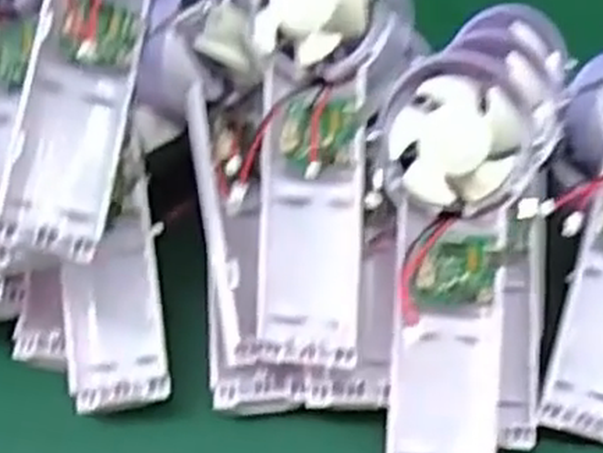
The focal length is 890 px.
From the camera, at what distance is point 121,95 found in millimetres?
372

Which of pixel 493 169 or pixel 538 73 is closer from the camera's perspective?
pixel 493 169

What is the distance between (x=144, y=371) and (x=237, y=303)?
5.5cm

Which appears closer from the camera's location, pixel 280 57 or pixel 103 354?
pixel 280 57

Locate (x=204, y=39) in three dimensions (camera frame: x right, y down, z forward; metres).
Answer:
(-0.041, -0.080, 0.379)

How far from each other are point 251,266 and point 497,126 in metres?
0.115

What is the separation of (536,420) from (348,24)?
17.8 centimetres

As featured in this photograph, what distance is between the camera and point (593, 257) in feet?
1.241

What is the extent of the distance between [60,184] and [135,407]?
10.0 cm

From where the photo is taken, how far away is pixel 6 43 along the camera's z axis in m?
0.392

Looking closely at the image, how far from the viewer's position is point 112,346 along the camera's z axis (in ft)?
1.307

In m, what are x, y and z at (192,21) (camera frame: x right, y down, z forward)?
(-0.046, -0.087, 0.379)

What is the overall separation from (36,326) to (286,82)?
15.9 centimetres

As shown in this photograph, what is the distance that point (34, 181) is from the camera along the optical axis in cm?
36.8

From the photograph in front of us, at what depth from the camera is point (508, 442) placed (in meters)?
0.362

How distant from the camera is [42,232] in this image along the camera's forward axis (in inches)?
13.72

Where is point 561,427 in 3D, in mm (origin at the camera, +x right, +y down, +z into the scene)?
(107, 83, 362)

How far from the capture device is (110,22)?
0.372 m

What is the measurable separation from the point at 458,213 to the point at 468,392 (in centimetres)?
7.4

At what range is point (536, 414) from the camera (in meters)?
0.362

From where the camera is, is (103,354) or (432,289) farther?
(103,354)
